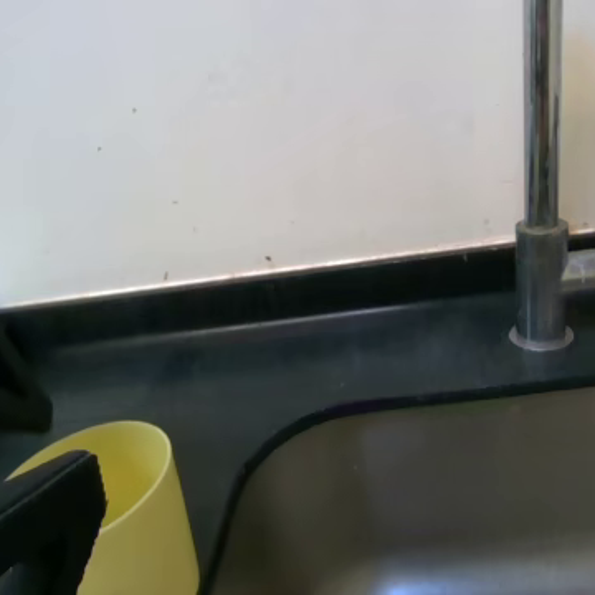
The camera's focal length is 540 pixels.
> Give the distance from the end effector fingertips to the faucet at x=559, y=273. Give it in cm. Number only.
33.4
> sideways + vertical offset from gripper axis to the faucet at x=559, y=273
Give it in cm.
13.7 right, then 9.2 down
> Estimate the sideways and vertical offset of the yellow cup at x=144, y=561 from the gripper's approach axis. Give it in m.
0.093 left, then 0.125 down
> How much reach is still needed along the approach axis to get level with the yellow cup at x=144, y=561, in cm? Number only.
7.5
